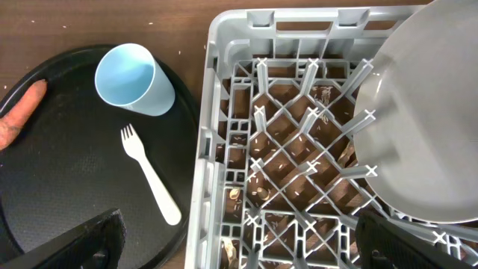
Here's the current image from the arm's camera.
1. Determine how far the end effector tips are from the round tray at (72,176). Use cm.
Around 35.9 centimeters
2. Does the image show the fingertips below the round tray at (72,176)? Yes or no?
Yes
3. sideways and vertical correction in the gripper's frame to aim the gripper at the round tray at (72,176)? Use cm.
Left: 24.6 centimeters, then down: 13.4 centimeters
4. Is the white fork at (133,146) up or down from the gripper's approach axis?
Down
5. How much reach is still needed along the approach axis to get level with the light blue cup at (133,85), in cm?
Around 25.3 centimeters
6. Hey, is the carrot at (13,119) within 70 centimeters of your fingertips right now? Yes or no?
Yes
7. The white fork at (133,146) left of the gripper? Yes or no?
Yes
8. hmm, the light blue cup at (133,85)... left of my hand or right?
Left
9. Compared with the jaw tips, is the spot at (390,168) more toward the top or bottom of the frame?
Top
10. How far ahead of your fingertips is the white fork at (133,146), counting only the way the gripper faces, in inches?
Around 9.1 inches
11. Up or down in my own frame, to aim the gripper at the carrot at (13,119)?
Down
